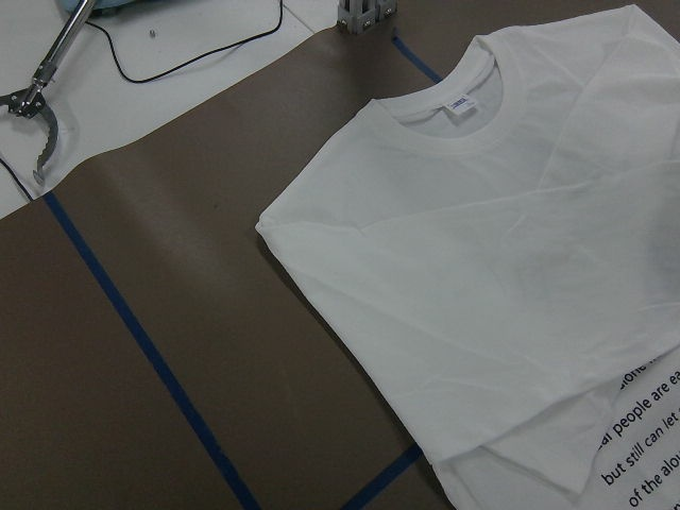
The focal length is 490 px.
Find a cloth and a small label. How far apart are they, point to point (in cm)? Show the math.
Cloth: at (475, 234), depth ≈ 45.9 cm
Small label: at (463, 103), depth ≈ 52.5 cm
Gap across the image ≈ 14.2 cm
Depth gap = 52.5 - 45.9 = 6.6 cm
Straight-line distance = √(gap across the image² + depth gap²) = √(14.2² + 6.6²) = 15.7 cm
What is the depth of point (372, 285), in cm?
43.9
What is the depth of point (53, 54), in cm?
63.8
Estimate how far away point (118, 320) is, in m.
0.43
